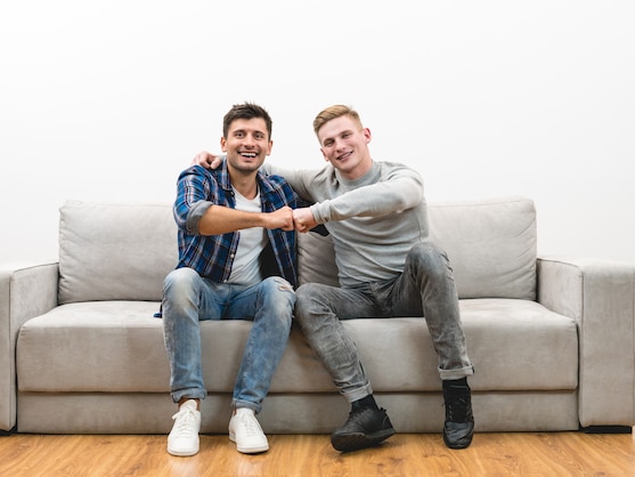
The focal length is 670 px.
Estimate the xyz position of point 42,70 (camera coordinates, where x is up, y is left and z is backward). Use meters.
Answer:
(0.85, 1.40, -3.36)

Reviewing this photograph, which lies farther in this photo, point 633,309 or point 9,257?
point 9,257

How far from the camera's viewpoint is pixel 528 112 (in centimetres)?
337

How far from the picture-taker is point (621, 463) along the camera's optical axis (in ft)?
6.03

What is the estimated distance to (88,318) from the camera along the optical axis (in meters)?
2.14

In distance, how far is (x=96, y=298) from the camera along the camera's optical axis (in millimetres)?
2590

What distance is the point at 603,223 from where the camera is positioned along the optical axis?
3425 mm

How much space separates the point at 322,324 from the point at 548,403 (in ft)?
2.54

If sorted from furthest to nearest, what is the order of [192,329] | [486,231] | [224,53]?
1. [224,53]
2. [486,231]
3. [192,329]

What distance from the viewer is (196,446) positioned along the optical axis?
190 cm

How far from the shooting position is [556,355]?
211 centimetres

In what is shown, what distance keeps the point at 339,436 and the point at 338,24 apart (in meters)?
2.21

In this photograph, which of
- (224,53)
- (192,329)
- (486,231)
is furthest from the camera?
(224,53)

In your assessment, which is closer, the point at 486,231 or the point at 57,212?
the point at 486,231

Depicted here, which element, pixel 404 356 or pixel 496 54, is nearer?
pixel 404 356

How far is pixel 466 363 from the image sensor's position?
1981 mm

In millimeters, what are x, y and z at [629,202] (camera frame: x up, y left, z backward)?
(183, -1590, -3432)

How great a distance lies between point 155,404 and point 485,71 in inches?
90.5

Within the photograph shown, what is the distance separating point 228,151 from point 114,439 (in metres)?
1.01

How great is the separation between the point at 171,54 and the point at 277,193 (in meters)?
1.37

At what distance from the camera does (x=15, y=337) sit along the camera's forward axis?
2101 millimetres

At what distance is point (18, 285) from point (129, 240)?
1.89 feet

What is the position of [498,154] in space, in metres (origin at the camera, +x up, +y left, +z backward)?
(0.42, -0.91, -3.37)
